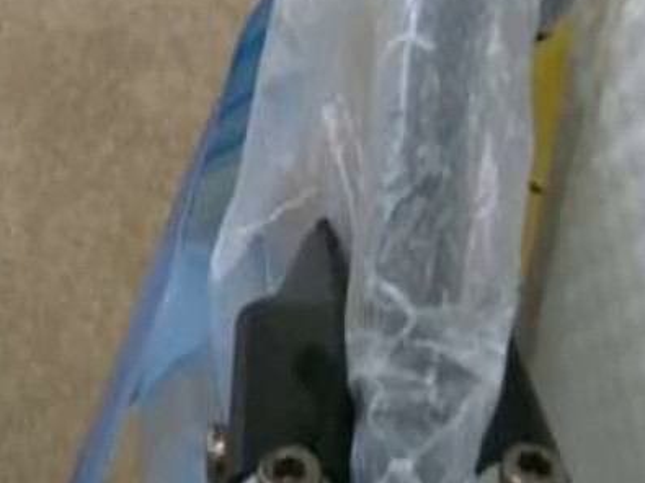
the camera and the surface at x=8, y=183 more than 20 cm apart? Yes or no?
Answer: yes
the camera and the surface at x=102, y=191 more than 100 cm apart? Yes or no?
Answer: no
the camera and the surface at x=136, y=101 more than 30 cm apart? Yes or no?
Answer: yes
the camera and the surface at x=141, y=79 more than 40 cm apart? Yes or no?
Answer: yes
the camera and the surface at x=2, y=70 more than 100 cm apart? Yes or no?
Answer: no
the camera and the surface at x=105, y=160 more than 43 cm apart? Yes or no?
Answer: yes
